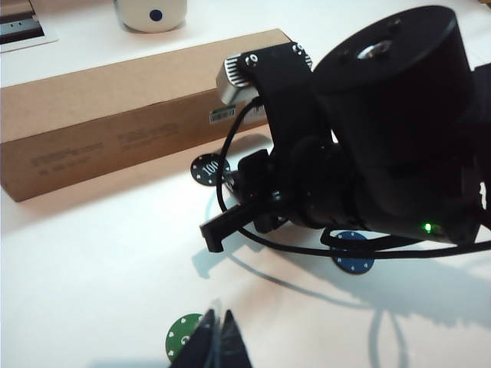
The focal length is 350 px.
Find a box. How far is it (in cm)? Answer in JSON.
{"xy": [77, 126], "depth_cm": 27.4}
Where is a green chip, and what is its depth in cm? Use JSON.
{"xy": [179, 333], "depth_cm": 25.4}
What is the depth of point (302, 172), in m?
0.224
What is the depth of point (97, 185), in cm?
31.8
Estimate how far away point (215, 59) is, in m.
0.333
